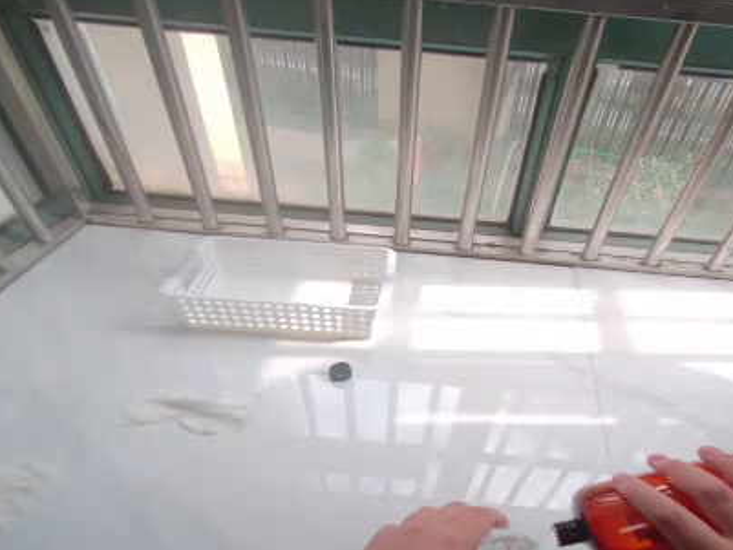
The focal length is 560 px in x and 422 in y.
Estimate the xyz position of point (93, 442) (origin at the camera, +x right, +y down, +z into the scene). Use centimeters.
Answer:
(-26.8, 22.1, 56.7)

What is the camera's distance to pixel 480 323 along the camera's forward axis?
2.440 ft

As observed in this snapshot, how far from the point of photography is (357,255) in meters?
0.806

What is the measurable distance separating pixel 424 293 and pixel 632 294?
30.5 centimetres

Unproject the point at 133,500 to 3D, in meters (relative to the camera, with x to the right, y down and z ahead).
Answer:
(-0.213, 0.273, 0.506)

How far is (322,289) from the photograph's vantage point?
81.2 centimetres

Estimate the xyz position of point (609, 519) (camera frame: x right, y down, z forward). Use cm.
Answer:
(16.6, 21.9, 33.4)

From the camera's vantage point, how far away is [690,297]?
2.592ft

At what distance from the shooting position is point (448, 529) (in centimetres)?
35.0

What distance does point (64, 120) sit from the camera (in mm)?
953

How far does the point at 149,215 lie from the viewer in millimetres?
974

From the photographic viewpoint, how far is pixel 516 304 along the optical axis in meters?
0.778

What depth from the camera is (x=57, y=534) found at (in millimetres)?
475
